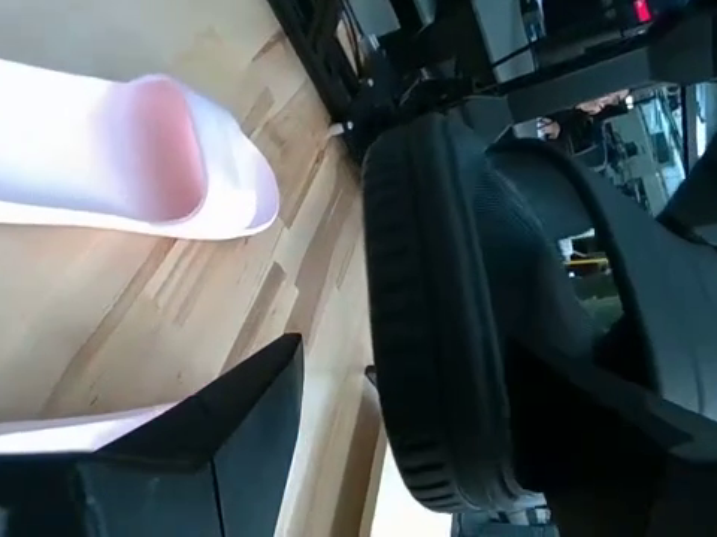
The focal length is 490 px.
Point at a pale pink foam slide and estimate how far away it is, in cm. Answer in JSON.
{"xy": [21, 143], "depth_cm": 24.6}
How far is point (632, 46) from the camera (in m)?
0.473
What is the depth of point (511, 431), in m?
0.096
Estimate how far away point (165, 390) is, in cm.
31.8
